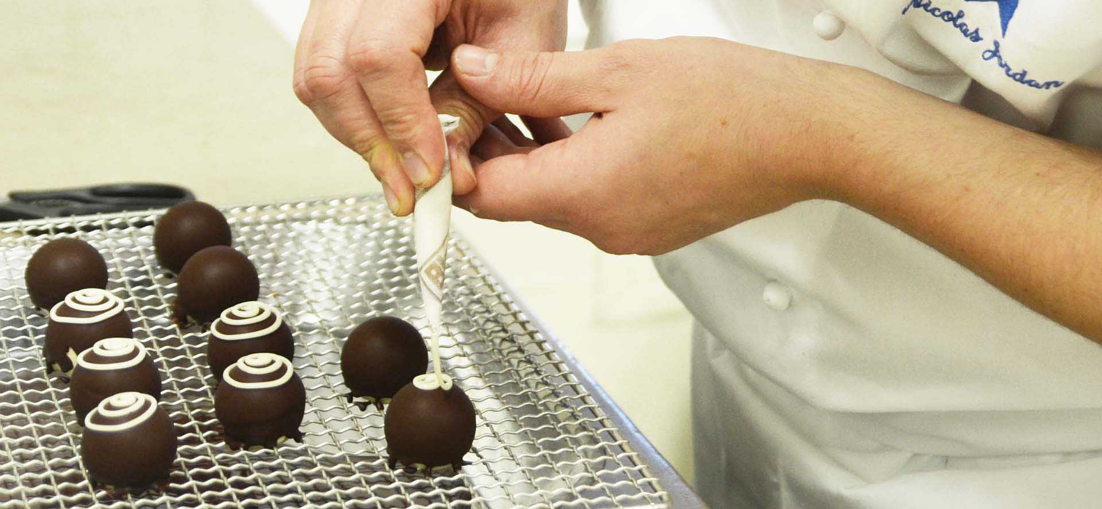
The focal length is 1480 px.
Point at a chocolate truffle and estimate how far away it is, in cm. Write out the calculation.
Pixel: (128, 442)
Edges: (115, 488), (143, 393)
Size in pixels = sqrt((143 - 115)^2 + (488 - 393)^2) = 99 px
True size ≈ 2.9 cm
Distance from the camera = focal length * true size / size in pixels = 1480 * 2.9 / 99 = 43.4 cm
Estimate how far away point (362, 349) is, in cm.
48.7
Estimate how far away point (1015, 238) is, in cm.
38.2
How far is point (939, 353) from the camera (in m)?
0.449
